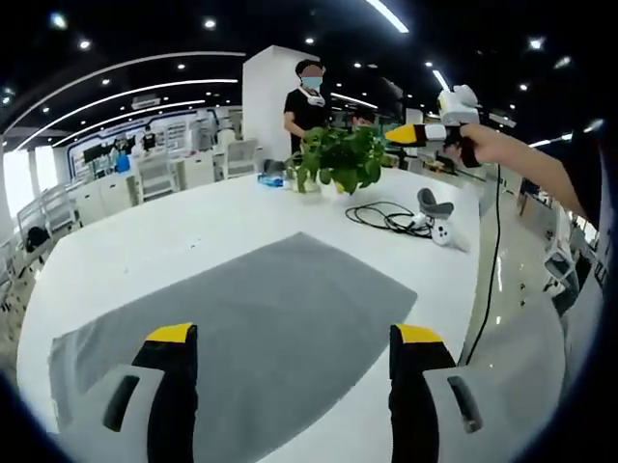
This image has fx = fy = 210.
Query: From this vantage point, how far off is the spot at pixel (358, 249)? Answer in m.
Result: 0.486 m
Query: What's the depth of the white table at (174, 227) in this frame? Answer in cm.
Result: 56.3 cm
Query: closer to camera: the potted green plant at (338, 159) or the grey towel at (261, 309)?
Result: the grey towel
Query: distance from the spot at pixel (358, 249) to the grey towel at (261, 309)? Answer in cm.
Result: 27.9 cm
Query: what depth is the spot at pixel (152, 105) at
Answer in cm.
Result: 397.2 cm
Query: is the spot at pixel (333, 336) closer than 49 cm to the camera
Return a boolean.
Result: true
